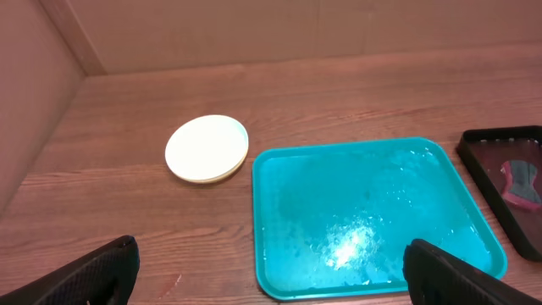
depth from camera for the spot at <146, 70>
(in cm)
86.6 cm

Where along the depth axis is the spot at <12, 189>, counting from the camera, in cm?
60.6 cm

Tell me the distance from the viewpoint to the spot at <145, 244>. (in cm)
50.5 cm

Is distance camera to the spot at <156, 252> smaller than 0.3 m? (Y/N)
N

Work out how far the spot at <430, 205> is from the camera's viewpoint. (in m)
0.524 m

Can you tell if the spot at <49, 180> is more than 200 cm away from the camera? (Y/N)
N

